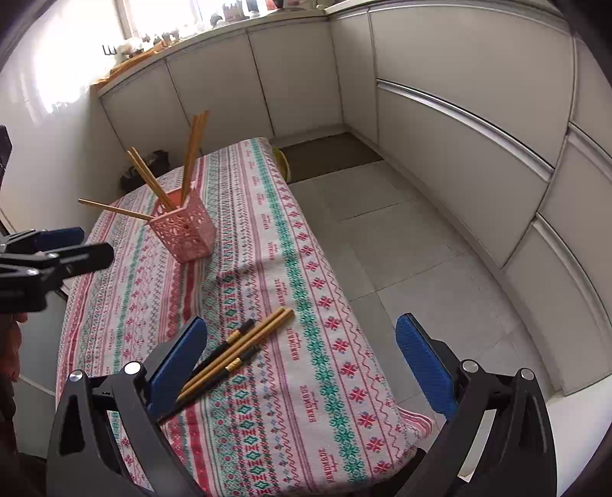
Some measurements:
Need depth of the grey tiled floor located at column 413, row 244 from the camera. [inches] 26.4 inches
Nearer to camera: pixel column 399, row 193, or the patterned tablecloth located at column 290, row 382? The patterned tablecloth located at column 290, row 382
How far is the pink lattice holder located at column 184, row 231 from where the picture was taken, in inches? 12.2 inches
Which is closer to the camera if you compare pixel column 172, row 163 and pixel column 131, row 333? Pixel column 131, row 333
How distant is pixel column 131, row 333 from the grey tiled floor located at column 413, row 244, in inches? 29.1 inches
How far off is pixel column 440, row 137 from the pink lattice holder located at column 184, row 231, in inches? 26.6 inches
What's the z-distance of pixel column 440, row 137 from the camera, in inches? 20.9 inches
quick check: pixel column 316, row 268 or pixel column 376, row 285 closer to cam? Pixel column 316, row 268
